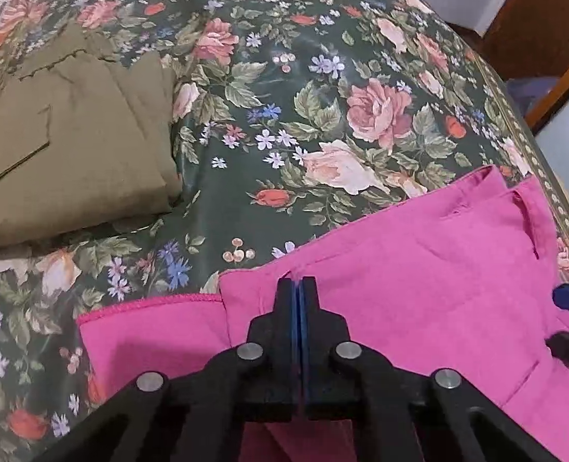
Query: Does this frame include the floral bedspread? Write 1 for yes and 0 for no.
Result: 1
